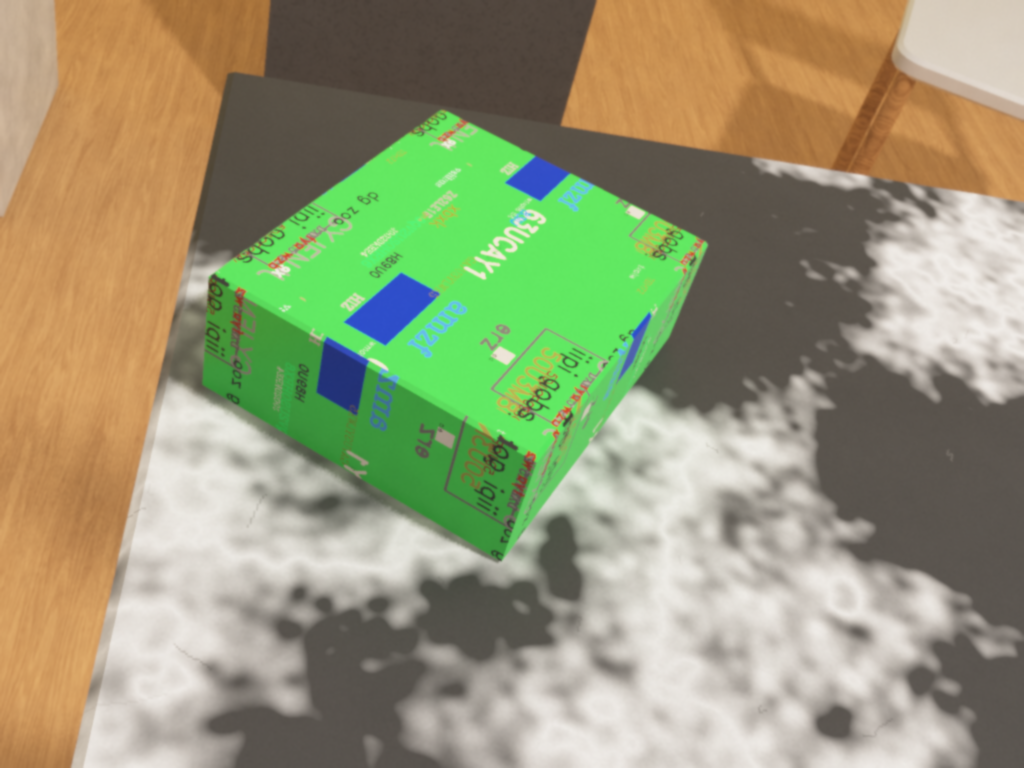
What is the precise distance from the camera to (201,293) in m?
0.25

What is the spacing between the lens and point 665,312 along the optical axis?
0.806 feet

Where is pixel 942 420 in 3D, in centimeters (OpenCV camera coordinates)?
(10.1, 0.9, 27.4)

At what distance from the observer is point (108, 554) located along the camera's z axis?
1273 mm

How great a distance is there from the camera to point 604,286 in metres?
0.23

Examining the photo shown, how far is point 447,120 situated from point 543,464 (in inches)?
3.85

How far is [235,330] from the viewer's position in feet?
0.70

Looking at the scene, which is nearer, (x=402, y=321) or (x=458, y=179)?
(x=402, y=321)

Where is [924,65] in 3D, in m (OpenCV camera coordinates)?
(0.550, -0.425, 1.554)

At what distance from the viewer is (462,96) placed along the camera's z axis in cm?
184.1

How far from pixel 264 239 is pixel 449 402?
5.1cm

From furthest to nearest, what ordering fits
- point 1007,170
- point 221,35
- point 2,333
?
1. point 1007,170
2. point 221,35
3. point 2,333

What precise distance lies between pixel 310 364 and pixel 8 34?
1.53m

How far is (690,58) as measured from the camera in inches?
95.82

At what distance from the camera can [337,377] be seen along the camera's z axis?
0.21 metres

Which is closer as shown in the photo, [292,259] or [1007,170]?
[292,259]
